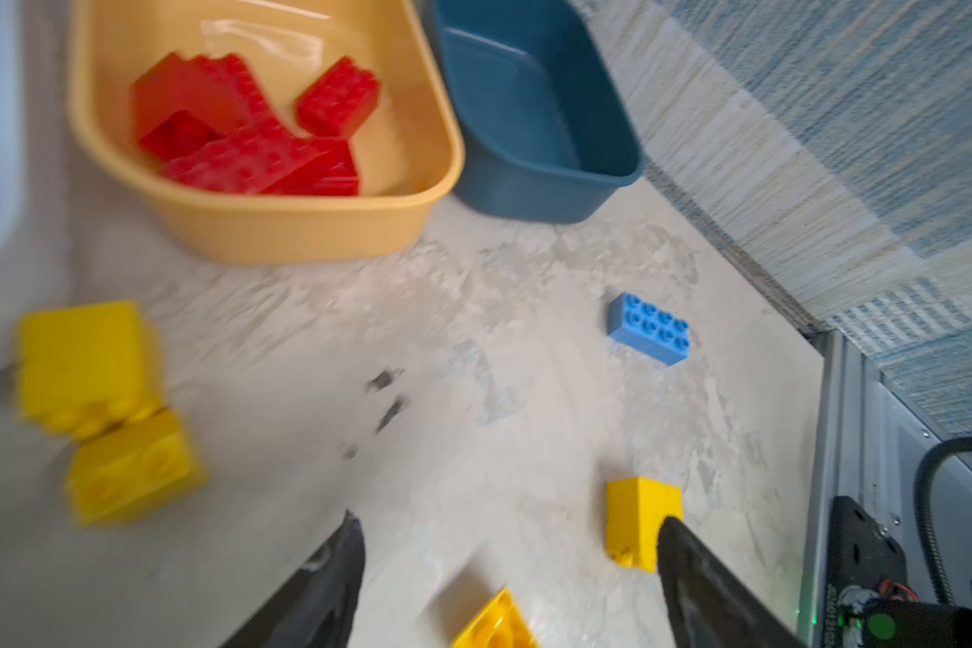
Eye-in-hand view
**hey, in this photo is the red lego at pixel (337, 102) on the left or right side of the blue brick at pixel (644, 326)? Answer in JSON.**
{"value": "left"}

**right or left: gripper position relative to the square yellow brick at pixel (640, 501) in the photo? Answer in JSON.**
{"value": "left"}

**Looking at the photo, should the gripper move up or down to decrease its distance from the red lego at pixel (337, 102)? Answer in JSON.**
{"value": "up"}

